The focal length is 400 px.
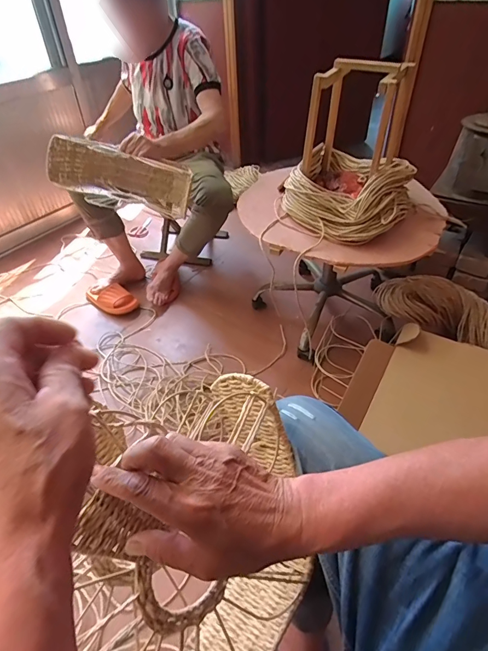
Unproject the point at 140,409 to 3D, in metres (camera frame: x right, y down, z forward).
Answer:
(-0.283, 0.232, 1.087)

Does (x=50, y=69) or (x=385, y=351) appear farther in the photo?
(x=50, y=69)

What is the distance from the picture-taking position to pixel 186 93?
121.3 centimetres

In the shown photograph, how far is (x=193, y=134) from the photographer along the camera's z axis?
3.544ft

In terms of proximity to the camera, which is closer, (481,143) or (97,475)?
(97,475)

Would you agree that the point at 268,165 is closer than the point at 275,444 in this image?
No

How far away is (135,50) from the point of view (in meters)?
1.19

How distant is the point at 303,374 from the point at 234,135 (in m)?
1.49

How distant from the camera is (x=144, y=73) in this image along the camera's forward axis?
1230 millimetres

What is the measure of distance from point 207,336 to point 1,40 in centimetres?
125.3

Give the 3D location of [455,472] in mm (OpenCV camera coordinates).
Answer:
(180, 125, 335)

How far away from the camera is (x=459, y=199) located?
124.3 centimetres

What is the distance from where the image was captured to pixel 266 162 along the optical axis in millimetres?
2228

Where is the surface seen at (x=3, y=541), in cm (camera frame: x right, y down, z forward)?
(-11.6, 10.4, 19.1)

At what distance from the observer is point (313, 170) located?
1.03 metres

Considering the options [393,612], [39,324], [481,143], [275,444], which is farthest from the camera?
[481,143]

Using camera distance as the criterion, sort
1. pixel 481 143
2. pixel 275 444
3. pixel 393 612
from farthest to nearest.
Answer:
pixel 481 143, pixel 275 444, pixel 393 612

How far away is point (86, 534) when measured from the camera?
1.060ft

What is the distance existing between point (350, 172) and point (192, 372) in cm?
72.3

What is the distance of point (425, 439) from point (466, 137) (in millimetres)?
839

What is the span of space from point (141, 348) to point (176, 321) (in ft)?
0.54

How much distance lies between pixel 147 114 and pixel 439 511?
1.38 metres

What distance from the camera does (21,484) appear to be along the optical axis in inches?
7.91
